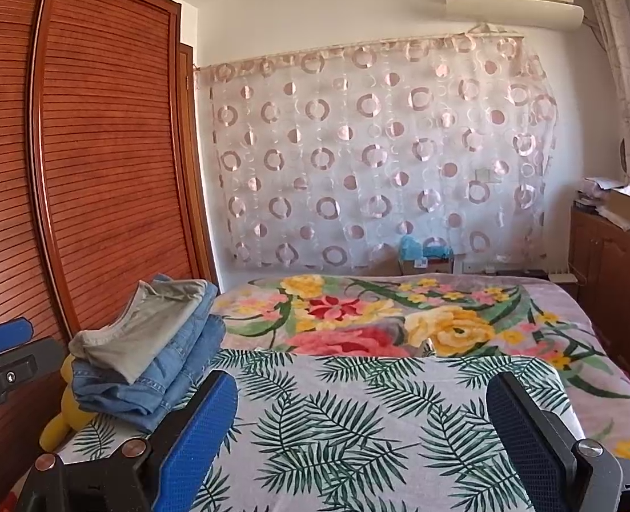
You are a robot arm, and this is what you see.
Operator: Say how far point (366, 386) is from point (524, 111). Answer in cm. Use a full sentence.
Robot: distance from point (366, 386) to point (524, 111) is roughly 196.5 cm
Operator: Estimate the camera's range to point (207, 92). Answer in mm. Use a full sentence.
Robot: Point (207, 92) is at a depth of 2254 mm.
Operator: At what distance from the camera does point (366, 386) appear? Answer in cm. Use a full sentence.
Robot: Point (366, 386) sits 47.1 cm from the camera.
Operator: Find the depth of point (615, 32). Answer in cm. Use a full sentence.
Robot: From the viewpoint of this photo, point (615, 32) is 113.0 cm away.
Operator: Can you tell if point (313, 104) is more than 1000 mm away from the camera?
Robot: Yes
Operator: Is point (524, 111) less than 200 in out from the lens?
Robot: Yes
